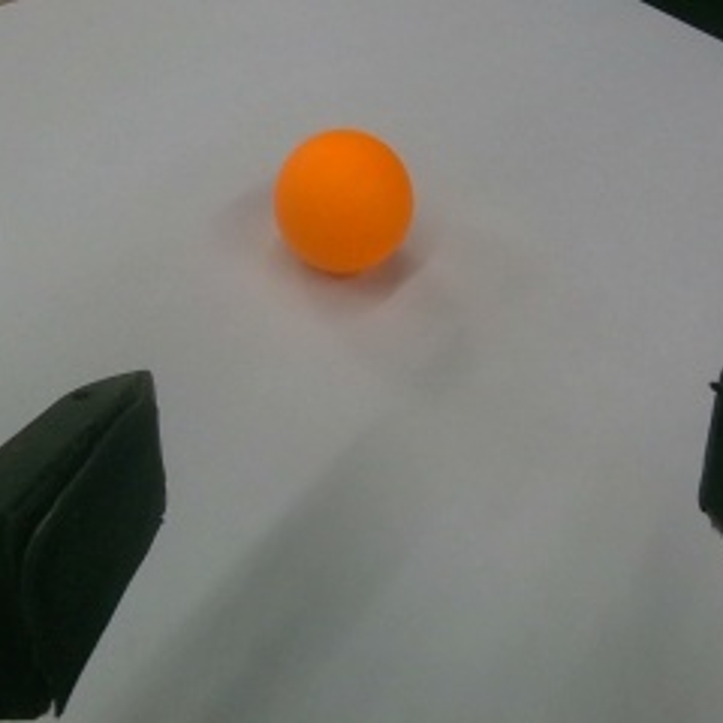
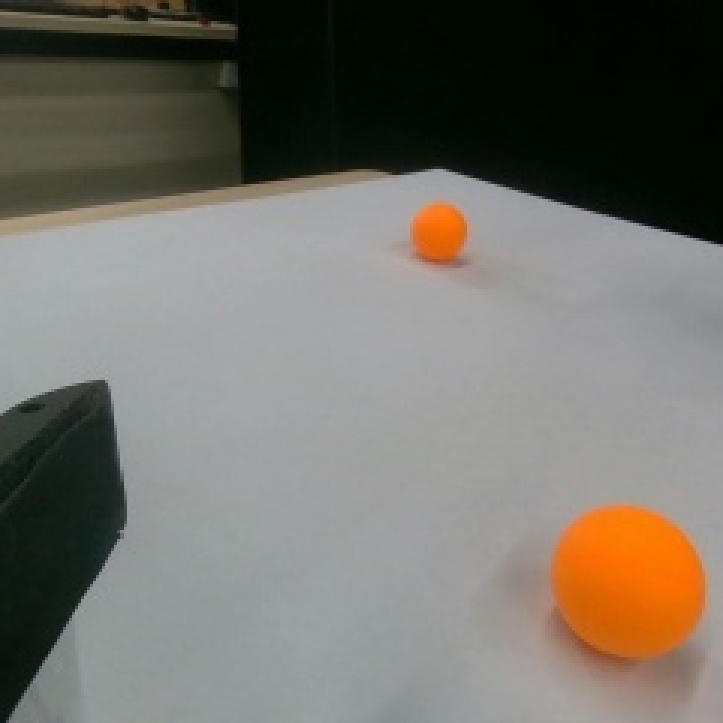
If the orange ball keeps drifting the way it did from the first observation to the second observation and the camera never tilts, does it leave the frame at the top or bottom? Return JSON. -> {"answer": "bottom"}
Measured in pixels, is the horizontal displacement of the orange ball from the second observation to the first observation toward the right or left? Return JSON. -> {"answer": "left"}
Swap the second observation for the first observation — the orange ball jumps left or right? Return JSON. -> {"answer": "left"}
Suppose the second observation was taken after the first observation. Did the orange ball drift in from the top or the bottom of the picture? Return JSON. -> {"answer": "the top"}
